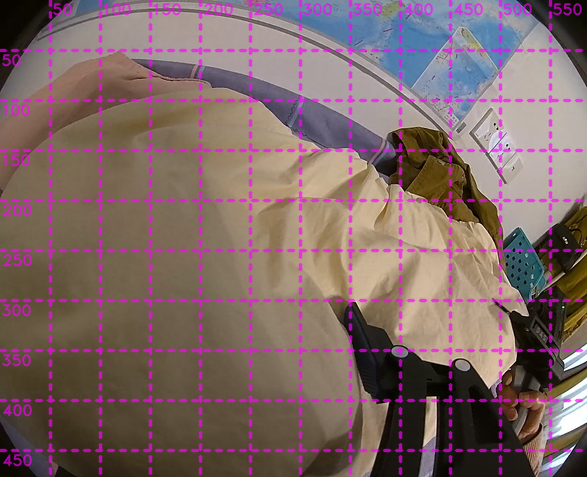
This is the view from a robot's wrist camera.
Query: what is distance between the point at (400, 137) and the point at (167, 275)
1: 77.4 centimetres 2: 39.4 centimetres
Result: 2
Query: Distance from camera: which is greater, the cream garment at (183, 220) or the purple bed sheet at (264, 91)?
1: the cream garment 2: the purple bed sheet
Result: 2
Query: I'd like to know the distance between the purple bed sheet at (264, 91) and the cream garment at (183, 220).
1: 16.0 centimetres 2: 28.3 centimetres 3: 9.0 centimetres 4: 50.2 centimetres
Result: 2
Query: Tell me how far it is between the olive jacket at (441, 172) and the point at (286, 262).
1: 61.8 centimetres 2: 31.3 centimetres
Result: 2
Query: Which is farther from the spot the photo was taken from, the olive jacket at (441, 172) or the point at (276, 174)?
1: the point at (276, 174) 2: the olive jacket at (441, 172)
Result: 2
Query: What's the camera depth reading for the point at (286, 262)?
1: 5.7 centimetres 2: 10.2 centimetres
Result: 2
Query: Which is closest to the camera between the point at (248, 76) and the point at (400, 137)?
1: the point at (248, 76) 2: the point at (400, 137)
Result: 1
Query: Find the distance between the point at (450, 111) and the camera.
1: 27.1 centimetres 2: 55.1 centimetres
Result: 1
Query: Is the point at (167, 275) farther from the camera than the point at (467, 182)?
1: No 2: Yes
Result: 1
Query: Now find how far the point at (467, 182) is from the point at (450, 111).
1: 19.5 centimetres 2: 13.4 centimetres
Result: 2
